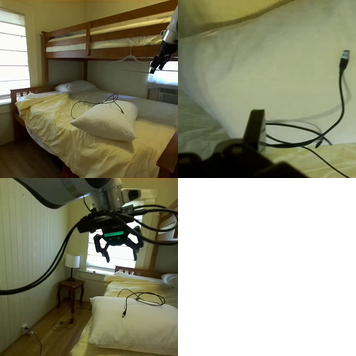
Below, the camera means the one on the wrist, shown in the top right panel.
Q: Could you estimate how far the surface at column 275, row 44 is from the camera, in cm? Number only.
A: 56.9
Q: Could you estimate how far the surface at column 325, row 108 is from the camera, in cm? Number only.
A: 61.8
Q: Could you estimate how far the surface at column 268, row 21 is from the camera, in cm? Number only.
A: 59.5
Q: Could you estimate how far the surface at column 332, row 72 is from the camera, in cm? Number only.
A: 54.5
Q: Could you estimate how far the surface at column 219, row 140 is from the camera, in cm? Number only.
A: 122.3
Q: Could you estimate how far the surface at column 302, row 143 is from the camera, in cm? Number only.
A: 74.0
